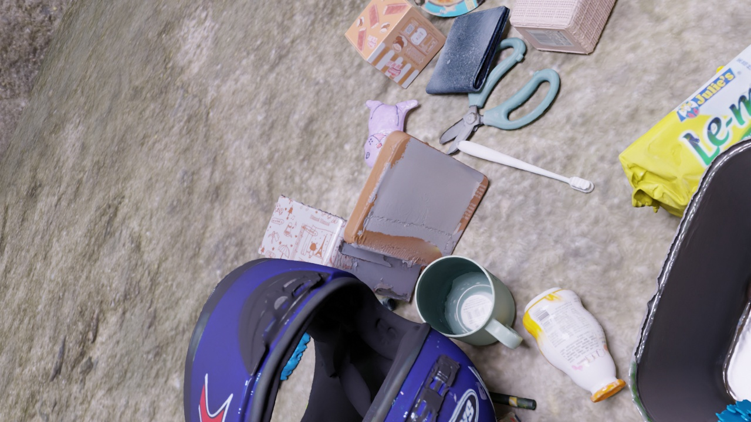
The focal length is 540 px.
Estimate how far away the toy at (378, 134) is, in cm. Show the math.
Edge pixels: (370, 99), (370, 168)
True span across the line of sight ≈ 9.7 cm
Apparent span = 168 - 99 = 69 px
Depth = focal length × true span / apparent span = 540 × 9.7 / 69 = 75.9 cm
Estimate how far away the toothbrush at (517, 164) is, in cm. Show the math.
Edge pixels: (457, 144), (593, 188)
True span across the line of sight ≈ 16.8 cm
Apparent span = √((593 - 457)² + (188 - 144)²) = 143 px
Depth = focal length × true span / apparent span = 540 × 16.8 / 143 = 63.4 cm
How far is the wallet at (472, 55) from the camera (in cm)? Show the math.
Edge pixels: (508, 9), (427, 93)
True span across the line of sight ≈ 15.5 cm
Apparent span = √((508 - 427)² + (93 - 9)²) = 117 px
Depth = focal length × true span / apparent span = 540 × 15.5 / 117 = 71.5 cm
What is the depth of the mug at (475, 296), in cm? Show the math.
Edge pixels: (421, 273), (522, 340)
True span across the line of sight ≈ 12.9 cm
Apparent span = √((522 - 421)² + (340 - 273)²) = 121 px
Depth = focal length × true span / apparent span = 540 × 12.9 / 121 = 57.6 cm
